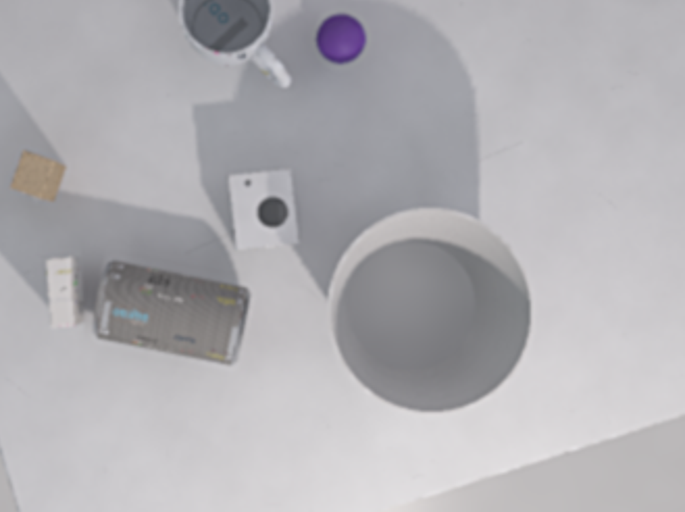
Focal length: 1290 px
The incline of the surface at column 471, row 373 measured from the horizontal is 79°.
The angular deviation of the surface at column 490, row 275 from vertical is 12°.
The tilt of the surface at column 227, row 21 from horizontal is 0°.
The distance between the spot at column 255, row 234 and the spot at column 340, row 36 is 7.1 in.
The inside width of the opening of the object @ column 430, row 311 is 6.1 in.
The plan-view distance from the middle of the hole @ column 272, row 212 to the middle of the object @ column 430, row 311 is 5.6 in.
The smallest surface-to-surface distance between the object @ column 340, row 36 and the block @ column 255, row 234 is 3.9 in.
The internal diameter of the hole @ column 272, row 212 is 1.0 in.
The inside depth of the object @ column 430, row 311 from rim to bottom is 4.5 in.
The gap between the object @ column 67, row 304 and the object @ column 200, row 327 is 0.5 in.
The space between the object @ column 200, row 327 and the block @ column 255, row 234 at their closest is 1.1 in.
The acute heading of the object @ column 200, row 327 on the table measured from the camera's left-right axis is 11°.
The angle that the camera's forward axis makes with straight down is 4°.
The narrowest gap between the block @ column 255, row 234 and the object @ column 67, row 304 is 5.3 in.
